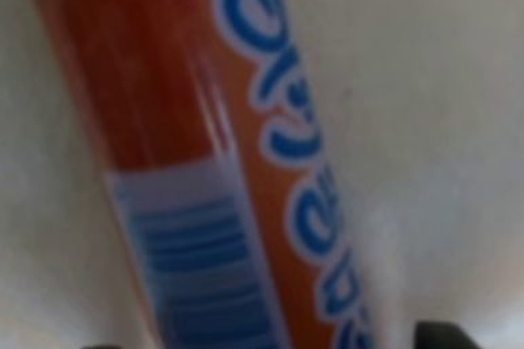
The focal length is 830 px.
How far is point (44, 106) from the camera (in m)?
0.116
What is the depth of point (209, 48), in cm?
9.0
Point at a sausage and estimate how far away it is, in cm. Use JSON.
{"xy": [158, 59], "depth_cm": 8.9}
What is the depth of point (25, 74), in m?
0.115
